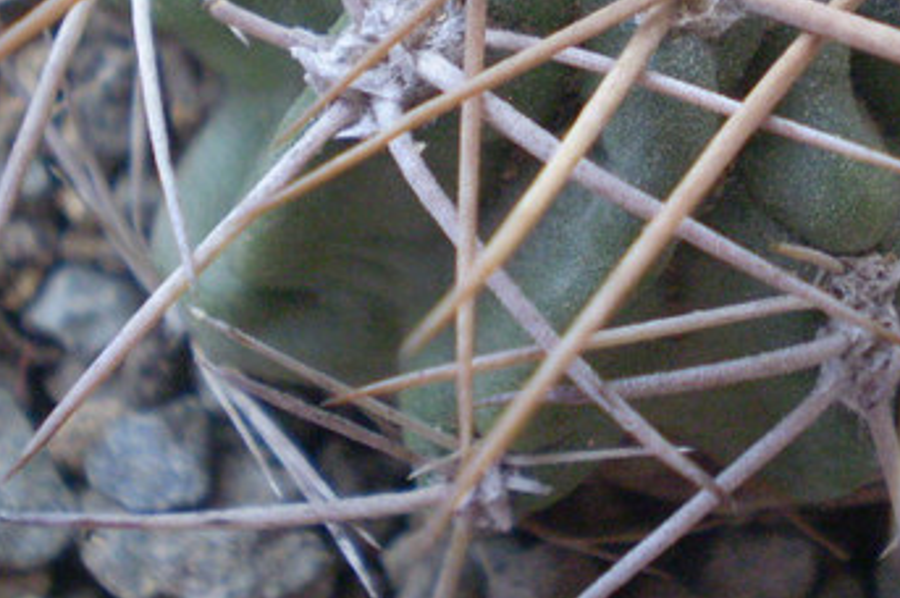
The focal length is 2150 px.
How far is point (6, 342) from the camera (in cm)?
14.5
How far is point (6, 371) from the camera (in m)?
0.14
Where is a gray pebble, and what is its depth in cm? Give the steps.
Location: (216, 573)
Endpoints: (82, 559), (334, 580)
Size in the image = √((334 − 82)² + (580 − 559)²) = 253 px
Actual size ≈ 1.6 cm
Distance from the camera = focal length × actual size ÷ size in the image = 2150 × 1.6 ÷ 253 = 13.6 cm
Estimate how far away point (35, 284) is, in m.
0.15
